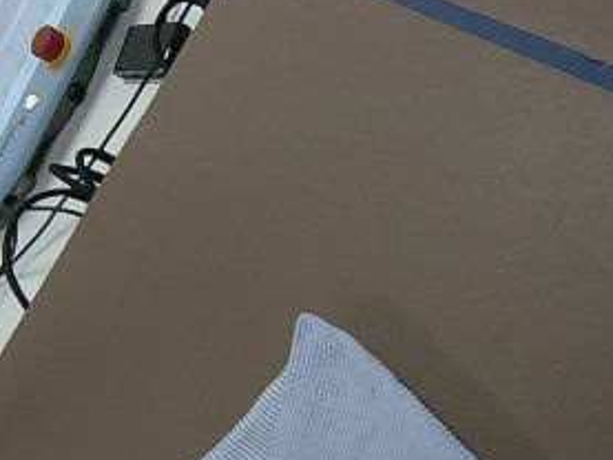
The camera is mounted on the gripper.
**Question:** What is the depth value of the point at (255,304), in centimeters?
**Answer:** 49.3 cm.

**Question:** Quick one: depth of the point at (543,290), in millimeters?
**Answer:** 389 mm.

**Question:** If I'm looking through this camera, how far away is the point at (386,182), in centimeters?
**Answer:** 46.5 cm.

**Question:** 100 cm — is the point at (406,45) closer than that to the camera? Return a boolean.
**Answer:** True

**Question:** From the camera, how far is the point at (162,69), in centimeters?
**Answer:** 80.1 cm.

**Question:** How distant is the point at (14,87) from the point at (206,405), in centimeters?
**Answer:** 50.8 cm.

